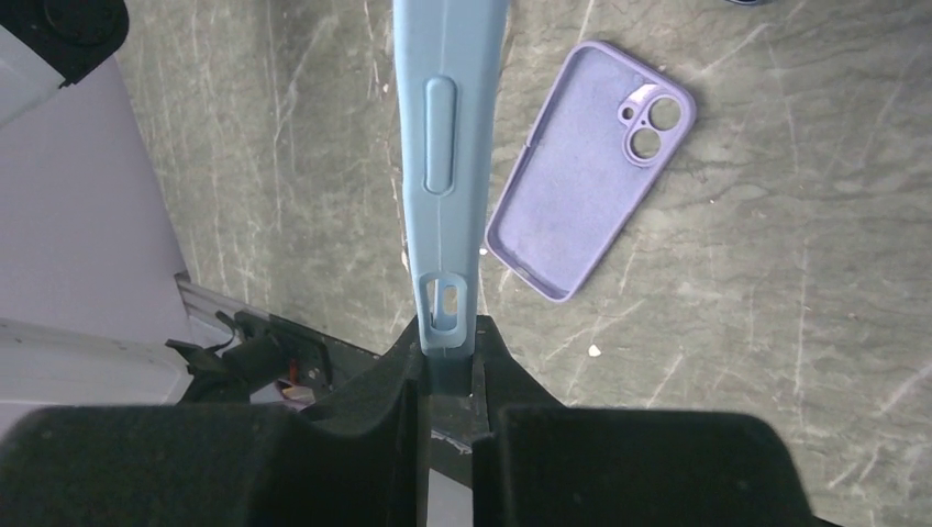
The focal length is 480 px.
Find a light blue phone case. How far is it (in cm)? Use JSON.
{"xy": [572, 187], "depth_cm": 29.2}
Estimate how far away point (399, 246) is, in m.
0.412
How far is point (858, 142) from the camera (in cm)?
20.5
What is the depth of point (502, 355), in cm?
10.5
